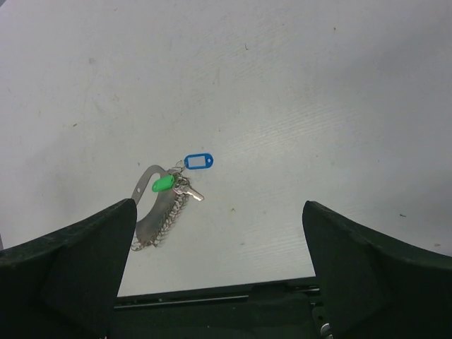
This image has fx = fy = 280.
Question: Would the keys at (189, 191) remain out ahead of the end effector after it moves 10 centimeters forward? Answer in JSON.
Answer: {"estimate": true}

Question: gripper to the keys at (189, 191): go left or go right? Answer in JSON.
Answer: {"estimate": "left"}

